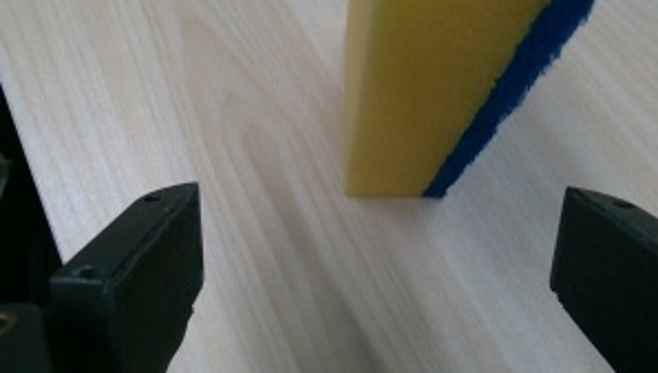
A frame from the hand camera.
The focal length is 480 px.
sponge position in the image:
(449, 43)
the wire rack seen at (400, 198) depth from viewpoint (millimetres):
No wire rack visible.
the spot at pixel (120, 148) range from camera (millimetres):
162
